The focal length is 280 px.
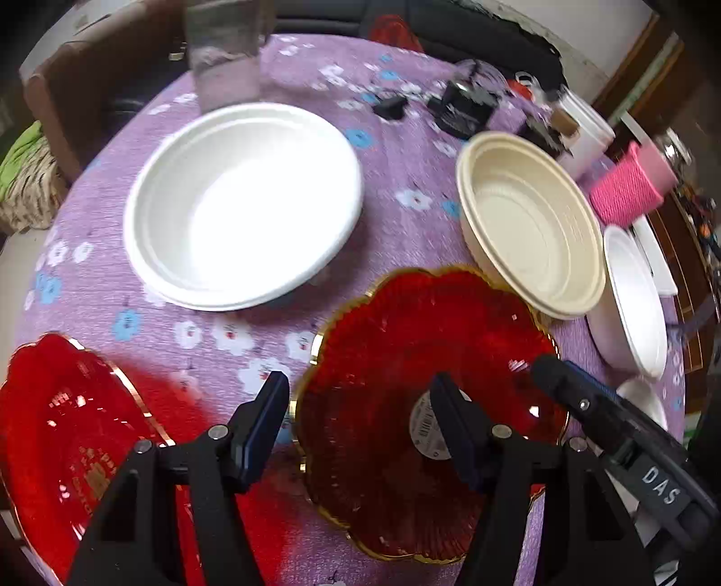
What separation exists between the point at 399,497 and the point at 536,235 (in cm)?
22.6

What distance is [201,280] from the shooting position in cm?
13.5

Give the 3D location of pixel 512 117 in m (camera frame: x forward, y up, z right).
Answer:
(0.297, 0.277, 0.227)

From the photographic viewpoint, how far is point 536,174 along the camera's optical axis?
0.186 meters

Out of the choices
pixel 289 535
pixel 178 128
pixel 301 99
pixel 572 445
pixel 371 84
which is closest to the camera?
pixel 572 445

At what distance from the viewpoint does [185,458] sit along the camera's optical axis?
0.062m

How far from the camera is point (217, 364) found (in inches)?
5.25

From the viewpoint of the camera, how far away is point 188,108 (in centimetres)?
19.7

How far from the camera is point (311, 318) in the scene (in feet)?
0.498

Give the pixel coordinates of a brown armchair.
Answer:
[81, 104]

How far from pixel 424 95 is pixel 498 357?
300mm

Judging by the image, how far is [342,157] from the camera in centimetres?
13.5

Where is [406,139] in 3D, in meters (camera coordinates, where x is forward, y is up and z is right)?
(0.224, 0.153, 0.044)

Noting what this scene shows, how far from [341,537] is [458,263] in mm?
187

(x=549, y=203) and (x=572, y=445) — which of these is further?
(x=549, y=203)

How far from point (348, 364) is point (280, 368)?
36 mm

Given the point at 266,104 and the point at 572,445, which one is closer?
the point at 572,445

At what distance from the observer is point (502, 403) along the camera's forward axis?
143 mm
